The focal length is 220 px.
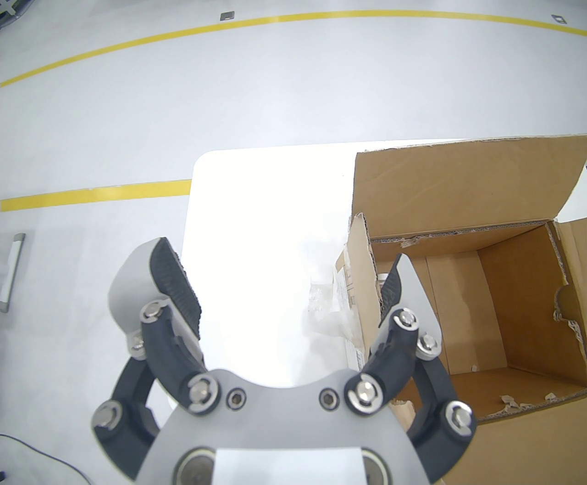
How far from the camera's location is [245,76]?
4.698ft

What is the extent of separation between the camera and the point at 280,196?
504mm

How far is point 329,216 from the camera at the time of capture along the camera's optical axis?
484 millimetres

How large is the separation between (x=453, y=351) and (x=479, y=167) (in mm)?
333

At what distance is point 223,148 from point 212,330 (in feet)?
3.792

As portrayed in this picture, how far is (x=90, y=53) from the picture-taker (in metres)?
1.668

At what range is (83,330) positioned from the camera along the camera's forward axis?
107.5 centimetres

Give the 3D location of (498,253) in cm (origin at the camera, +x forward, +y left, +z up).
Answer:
(37.8, -39.1, -1.7)

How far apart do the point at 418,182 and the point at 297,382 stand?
38.3cm

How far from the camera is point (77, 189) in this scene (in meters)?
1.312

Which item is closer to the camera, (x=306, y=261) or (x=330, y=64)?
(x=306, y=261)

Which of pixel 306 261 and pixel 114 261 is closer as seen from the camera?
pixel 306 261

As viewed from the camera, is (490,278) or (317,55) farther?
(317,55)

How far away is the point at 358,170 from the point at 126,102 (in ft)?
6.418

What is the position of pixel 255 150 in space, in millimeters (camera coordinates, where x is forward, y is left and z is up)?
(543, 74, 233)

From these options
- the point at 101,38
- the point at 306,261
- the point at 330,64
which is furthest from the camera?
the point at 101,38

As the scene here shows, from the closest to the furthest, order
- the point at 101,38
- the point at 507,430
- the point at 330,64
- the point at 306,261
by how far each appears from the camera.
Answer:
1. the point at 507,430
2. the point at 306,261
3. the point at 330,64
4. the point at 101,38

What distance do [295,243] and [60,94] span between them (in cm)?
243.9

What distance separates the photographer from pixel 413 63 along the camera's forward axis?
135.8cm

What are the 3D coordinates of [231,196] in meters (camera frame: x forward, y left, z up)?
(0.513, 0.127, 0.112)

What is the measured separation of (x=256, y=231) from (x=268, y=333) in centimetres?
21.3

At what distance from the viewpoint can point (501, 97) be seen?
4.087 ft

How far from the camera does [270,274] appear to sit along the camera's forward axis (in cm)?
45.8
